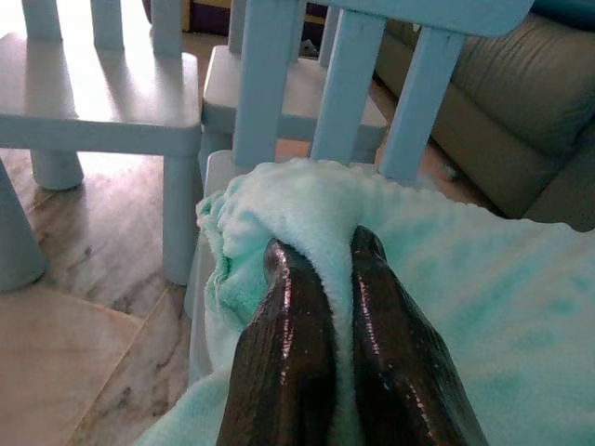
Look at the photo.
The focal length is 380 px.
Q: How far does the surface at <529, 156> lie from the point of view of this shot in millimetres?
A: 853 mm
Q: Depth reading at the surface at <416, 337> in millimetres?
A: 61 mm
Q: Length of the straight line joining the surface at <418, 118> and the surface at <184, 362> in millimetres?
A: 487 mm
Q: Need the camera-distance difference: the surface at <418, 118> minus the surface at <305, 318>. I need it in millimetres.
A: 358 mm
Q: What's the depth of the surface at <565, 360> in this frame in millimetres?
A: 93 mm
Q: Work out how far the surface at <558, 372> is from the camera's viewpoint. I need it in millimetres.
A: 90 mm
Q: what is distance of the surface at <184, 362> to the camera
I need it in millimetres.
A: 589 mm
